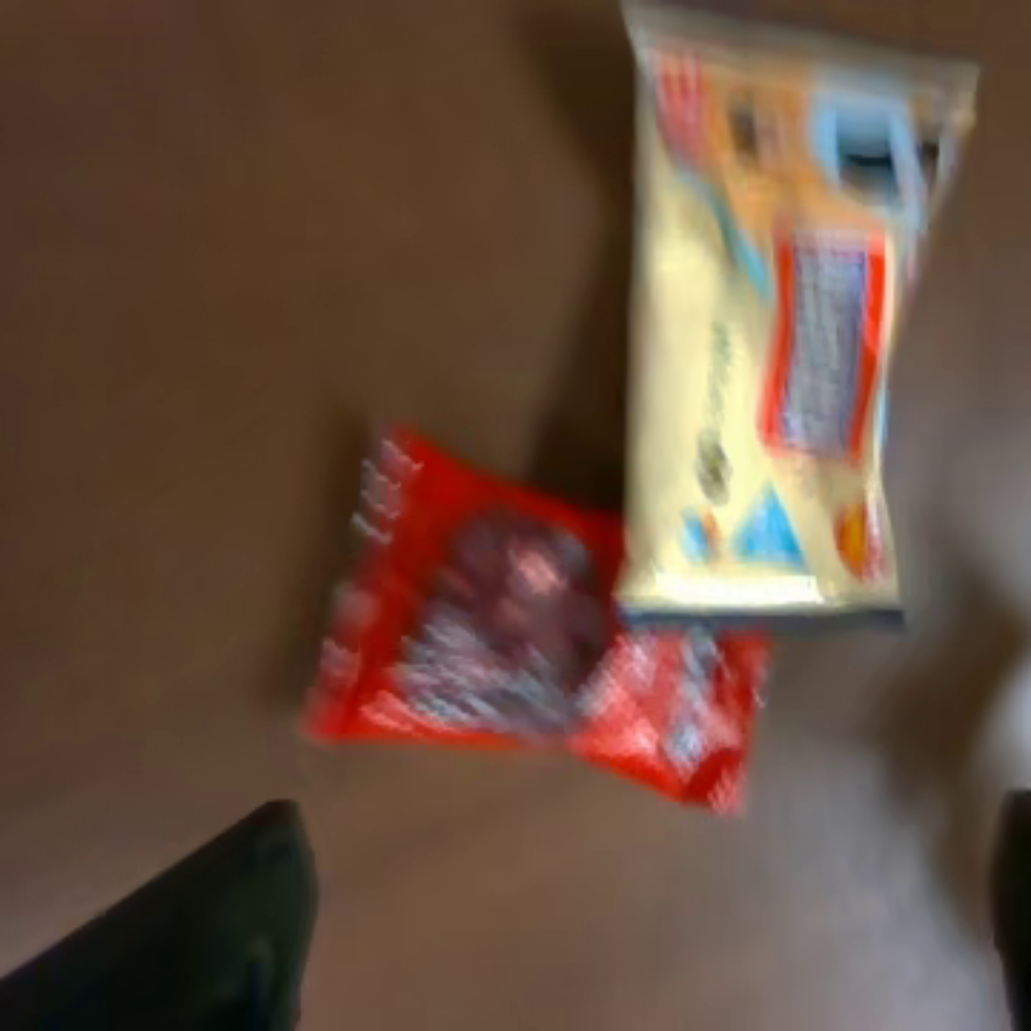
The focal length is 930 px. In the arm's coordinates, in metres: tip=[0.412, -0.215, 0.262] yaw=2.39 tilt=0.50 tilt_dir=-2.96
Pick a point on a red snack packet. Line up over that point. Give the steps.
Red snack packet: at (488, 657)
Going straight down, the gripper lands at: (441, 567)
Error right in the picture: about 0.016 m
Error up in the picture: about -0.033 m
Picture right, in the arm's axes = (cos(yaw), sin(yaw)) = (cos(2.39), sin(2.39)) = (-0.731, 0.683)
Picture up, in the arm's axes = (-sin(yaw), cos(yaw)) = (-0.683, -0.731)
Move = error right * picture right + error up * picture up = 0.016 * (-0.731, 0.683) + (-0.033) * (-0.683, -0.731) = (0.011, 0.035) m
New position = tip + move = (0.412, -0.215) + (0.011, 0.035) = (0.423, -0.180) m
Distance to move = sqrt(0.011^2 + 0.035^2) = 0.037 m
Lined up to begin with (within 0.02 m)? 0.037 >= 0.02, so no
